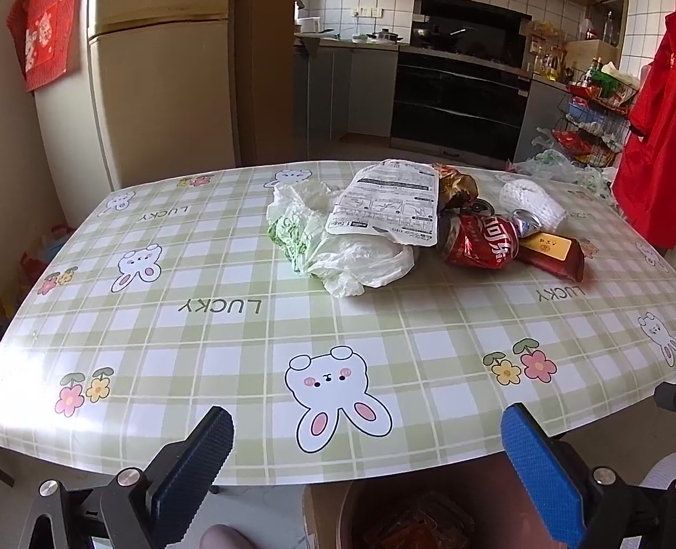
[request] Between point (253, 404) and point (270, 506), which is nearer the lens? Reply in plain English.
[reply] Going with point (253, 404).
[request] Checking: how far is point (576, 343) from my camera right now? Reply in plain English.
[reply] 29.8 centimeters or so.
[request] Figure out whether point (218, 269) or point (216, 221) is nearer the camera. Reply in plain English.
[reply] Point (218, 269), I think.
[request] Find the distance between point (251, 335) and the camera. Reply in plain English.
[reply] Roughly 30.9 centimeters from the viewpoint.
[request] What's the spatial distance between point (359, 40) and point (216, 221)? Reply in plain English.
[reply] Best guess: 236.6 centimeters.
